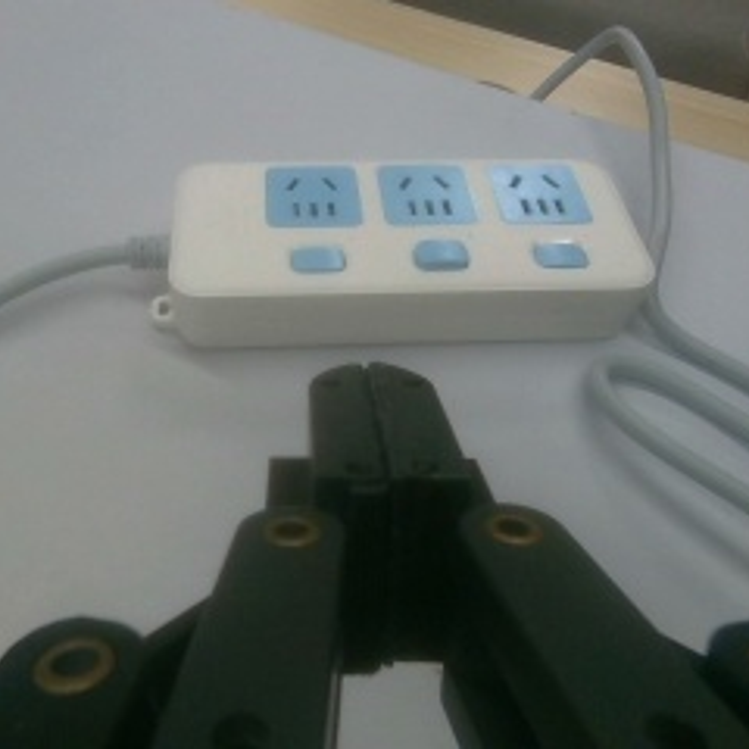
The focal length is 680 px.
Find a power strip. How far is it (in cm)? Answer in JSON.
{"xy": [410, 248], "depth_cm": 23.4}
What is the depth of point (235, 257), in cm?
22.9
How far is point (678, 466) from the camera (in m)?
0.21
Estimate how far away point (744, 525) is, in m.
0.21
